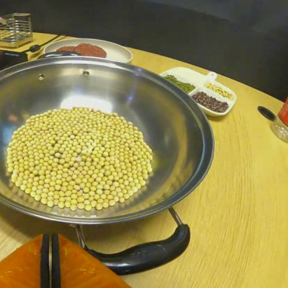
Estimate how far from the lens the surface at (18,192) is. By my estimate, the surface at (18,192) is 18.3cm from the camera.
In the actual world, the surface at (196,29) is how far from the surface at (205,134)? The direct distance between the surface at (196,29) and the surface at (205,134) works out to 50.6cm.
I want to know how far the surface at (196,29) is from the camera. From where the picture was taken, the surface at (196,29) is about 57.7cm away.
So is the surface at (71,165) further from the camera than 40cm, would you say? Nope
